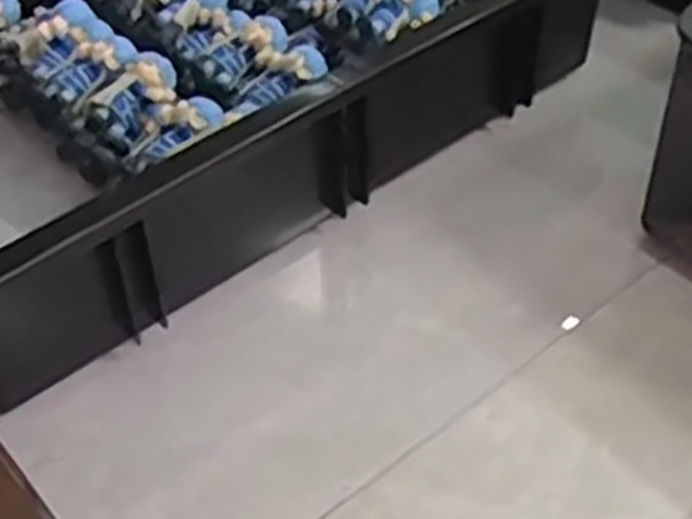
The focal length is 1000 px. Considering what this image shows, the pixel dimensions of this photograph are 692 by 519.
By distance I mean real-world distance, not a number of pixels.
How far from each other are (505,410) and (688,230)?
0.132 metres

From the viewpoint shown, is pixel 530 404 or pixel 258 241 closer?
pixel 530 404

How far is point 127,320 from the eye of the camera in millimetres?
456

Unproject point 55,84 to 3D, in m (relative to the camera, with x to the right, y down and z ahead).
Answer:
(-0.159, -0.095, 0.538)

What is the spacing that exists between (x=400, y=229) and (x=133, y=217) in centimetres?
16.5

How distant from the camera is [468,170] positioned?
1.805ft

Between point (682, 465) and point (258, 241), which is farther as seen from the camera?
point (258, 241)

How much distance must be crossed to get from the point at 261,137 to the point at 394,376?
122 millimetres

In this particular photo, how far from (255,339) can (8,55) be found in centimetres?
24.9

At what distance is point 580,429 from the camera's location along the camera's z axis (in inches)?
16.94

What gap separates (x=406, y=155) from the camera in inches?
21.25

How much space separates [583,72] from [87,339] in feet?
1.125

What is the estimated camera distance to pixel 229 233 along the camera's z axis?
18.33 inches

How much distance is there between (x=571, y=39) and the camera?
59.2 centimetres

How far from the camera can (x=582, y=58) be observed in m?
0.615

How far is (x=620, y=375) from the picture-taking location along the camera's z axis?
1.483ft

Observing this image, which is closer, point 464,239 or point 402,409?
point 402,409

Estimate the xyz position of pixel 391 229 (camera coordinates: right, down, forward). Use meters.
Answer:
(0.023, -0.016, 0.521)

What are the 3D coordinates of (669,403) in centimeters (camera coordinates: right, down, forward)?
(13.9, 6.2, 43.7)

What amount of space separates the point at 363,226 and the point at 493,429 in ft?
0.461

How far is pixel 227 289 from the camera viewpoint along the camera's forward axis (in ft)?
1.619
